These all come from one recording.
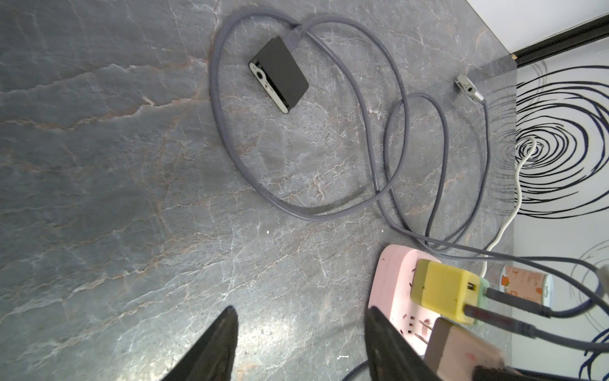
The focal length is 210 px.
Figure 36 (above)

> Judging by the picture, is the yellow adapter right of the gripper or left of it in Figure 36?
right
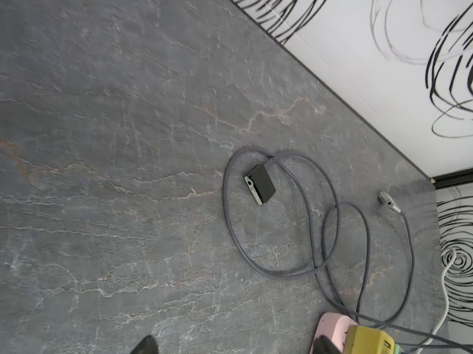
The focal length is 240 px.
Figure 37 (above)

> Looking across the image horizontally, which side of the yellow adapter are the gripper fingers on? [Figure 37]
left
